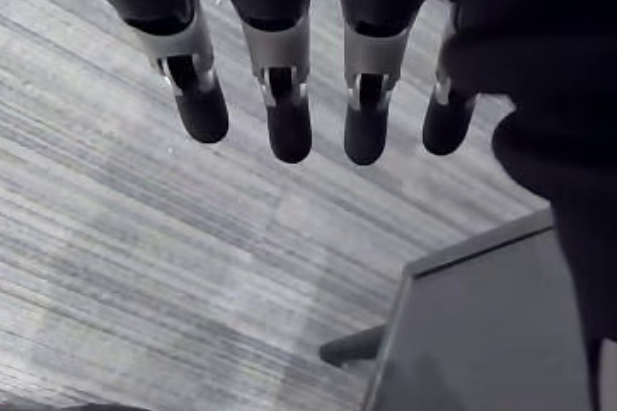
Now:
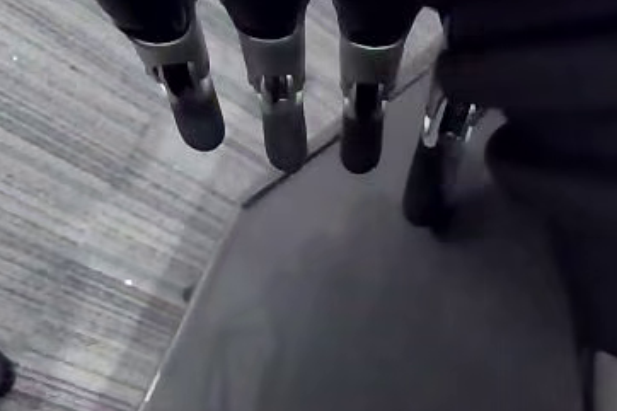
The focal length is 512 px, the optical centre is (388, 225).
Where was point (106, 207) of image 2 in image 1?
[250, 275]
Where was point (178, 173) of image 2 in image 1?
[307, 239]
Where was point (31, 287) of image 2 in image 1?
[193, 353]
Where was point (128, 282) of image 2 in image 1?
[272, 343]
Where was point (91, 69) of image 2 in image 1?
[230, 152]
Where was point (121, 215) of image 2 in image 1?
[262, 282]
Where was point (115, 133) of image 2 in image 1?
[253, 208]
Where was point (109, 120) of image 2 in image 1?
[248, 196]
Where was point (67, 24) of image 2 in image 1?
hidden
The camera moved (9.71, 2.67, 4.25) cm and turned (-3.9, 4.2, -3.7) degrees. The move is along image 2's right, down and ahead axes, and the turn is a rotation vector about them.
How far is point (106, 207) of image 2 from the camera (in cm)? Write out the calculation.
Match in image 1: (250, 275)
Lens distortion: small
Without the rotation = (250, 275) rotated by (3.9, -4.2, 3.7) degrees = (208, 230)
Shift in x = 208 − 106 = 102 px
Pixels from centre = 208 − 388 = -180 px
Depth = (focal length × move right − pixels from centre × move ahead) ÷ shift = (512 × 9.71 − (-180) × 4.25) ÷ 102 = (4971.52 − (-765)) ÷ 102 = 5736.52 ÷ 102 = 56.2 cm
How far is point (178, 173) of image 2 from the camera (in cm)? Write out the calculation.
Match in image 1: (307, 239)
Lens distortion: small
Without the rotation = (307, 239) rotated by (3.9, -4.2, 3.7) degrees = (268, 198)
Shift in x = 268 − 178 = 90 px
Pixels from centre = 268 − 388 = -120 px
Depth = (focal length × move right − pixels from centre × move ahead) ÷ shift = (512 × 9.71 − (-120) × 4.25) ÷ 90 = (4971.52 − (-510)) ÷ 90 = 5481.52 ÷ 90 = 60.9 cm
